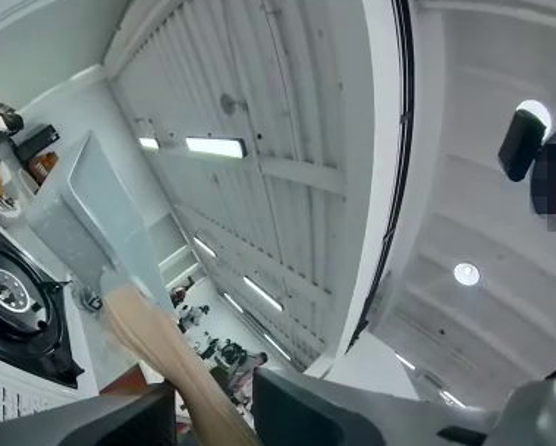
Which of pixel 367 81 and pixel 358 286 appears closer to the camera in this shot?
pixel 367 81

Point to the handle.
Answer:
(189, 395)

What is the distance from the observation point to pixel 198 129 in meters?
3.13

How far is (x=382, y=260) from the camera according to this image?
3439 mm

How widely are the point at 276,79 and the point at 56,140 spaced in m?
4.95

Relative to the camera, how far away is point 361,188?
159.5 centimetres

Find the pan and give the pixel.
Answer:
(94, 219)

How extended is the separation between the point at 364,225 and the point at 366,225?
0.48 inches

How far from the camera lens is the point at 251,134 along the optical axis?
7.808ft

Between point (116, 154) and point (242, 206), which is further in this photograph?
point (116, 154)

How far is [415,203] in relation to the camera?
3.97 metres

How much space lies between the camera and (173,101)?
10.199ft

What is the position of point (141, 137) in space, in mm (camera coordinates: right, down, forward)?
(-3180, -2251, 4675)

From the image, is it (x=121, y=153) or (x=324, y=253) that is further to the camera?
(x=121, y=153)

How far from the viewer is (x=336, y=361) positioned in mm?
4031

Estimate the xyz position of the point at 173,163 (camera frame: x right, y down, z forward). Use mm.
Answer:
(-2250, -1408, 4579)

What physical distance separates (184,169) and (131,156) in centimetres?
196.2

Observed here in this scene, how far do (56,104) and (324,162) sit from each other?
5.41 m

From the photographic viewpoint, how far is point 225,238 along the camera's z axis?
190.12 inches
